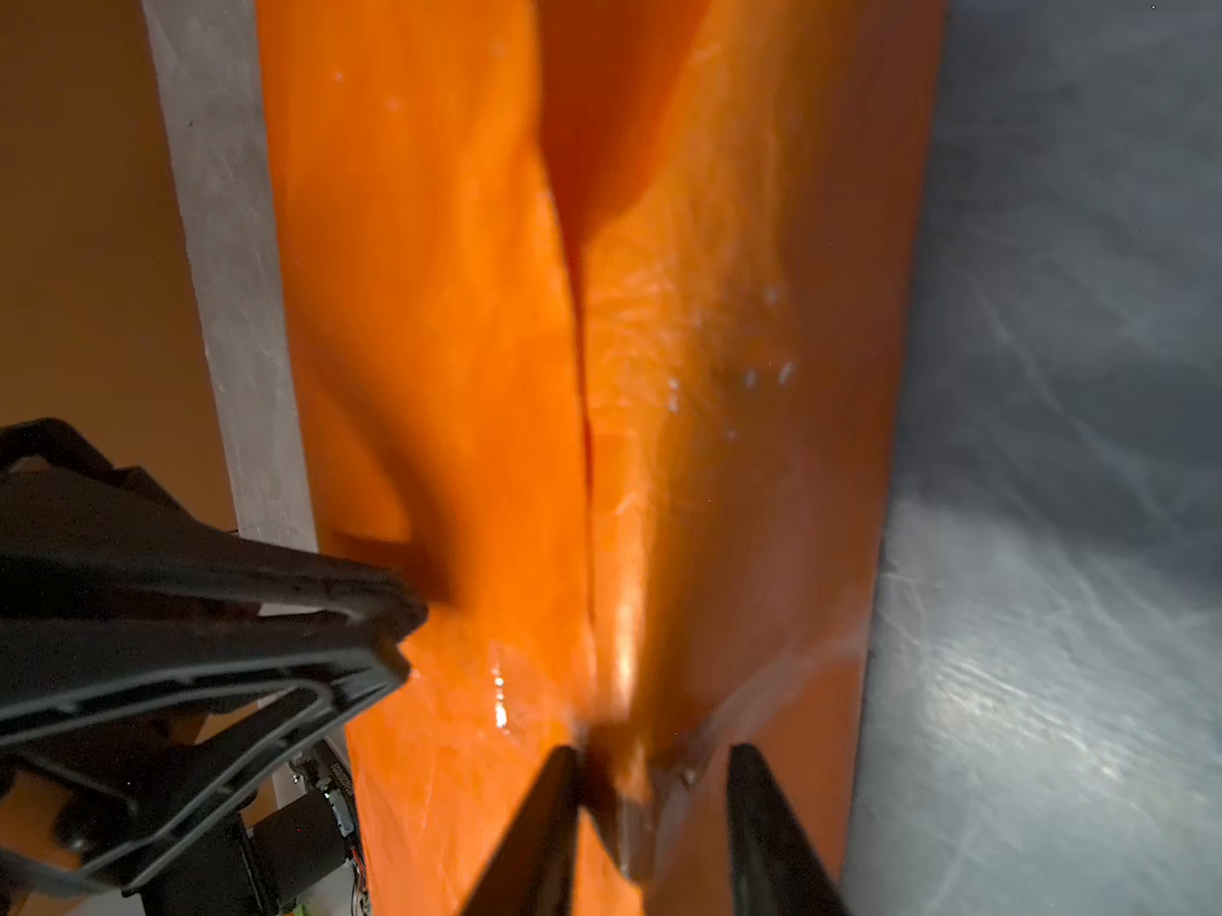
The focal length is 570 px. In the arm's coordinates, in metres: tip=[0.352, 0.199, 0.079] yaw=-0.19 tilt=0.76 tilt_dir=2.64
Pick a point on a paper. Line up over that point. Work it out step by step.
Paper: pixel (692, 351)
Where the gripper would land: (654, 776)
Gap right in the picture ≈ 0.007 m
Gap up in the picture ≈ 0.066 m
Picture right, in the arm's axes = (cos(yaw), sin(yaw)) = (cos(-0.19), sin(-0.19)) = (0.982, -0.189)
Picture up, in the arm's axes = (-sin(yaw), cos(yaw)) = (0.189, 0.982)
Move = gap right * picture right + gap up * picture up = 0.007 * (0.982, -0.189) + 0.066 * (0.189, 0.982) = (0.019, 0.063) m
Goal = tip + move = (0.352, 0.199) + (0.019, 0.063) = (0.371, 0.262) m
Distance to move = sqrt(0.019^2 + 0.063^2) = 0.066 m
Lined up before moving (within 0.02 m)? 0.066 >= 0.02, so no
